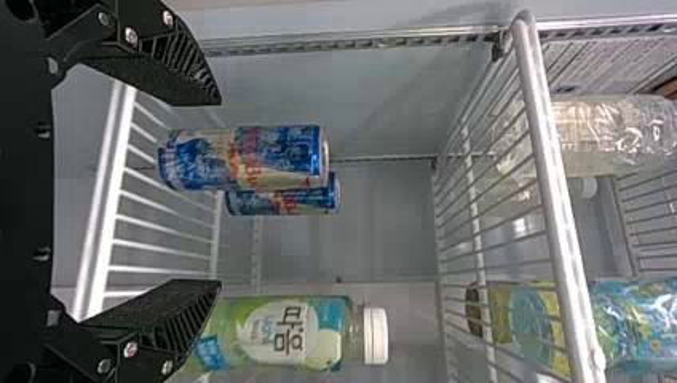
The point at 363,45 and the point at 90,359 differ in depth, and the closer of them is the point at 90,359.
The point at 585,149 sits 247 mm from the camera.
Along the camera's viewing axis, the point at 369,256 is 550 mm out.
